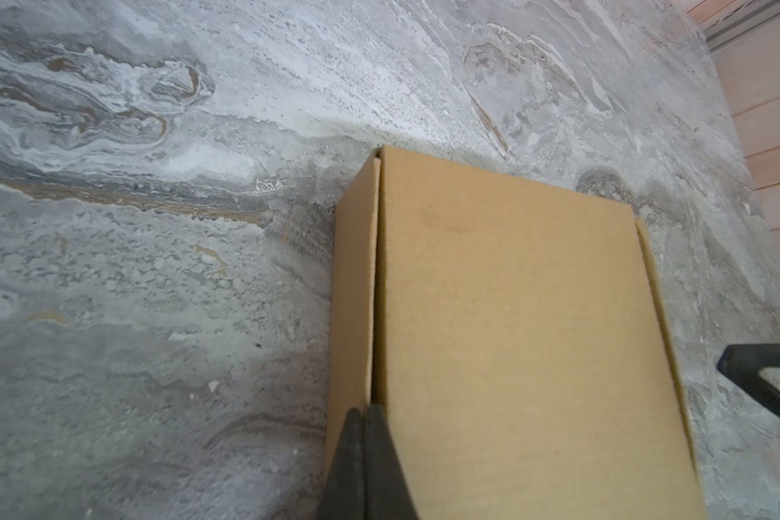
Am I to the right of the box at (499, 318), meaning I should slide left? no
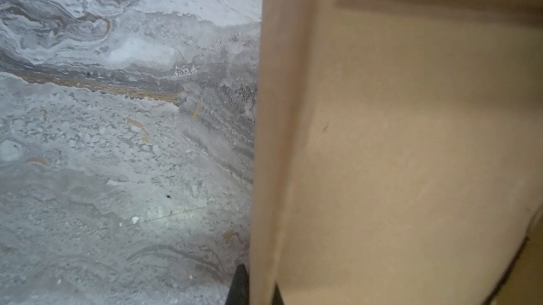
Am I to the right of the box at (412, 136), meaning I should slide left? no
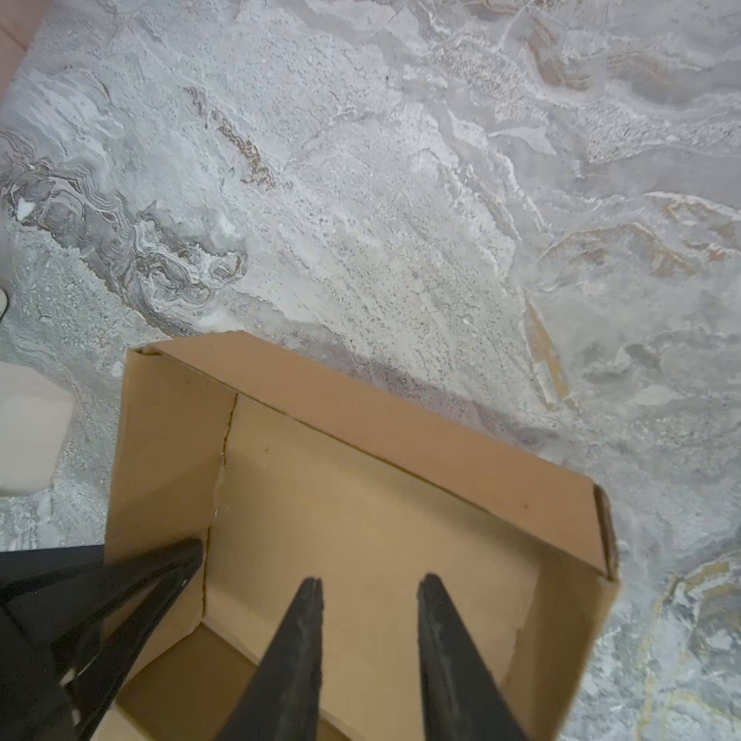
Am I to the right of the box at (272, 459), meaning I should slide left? yes
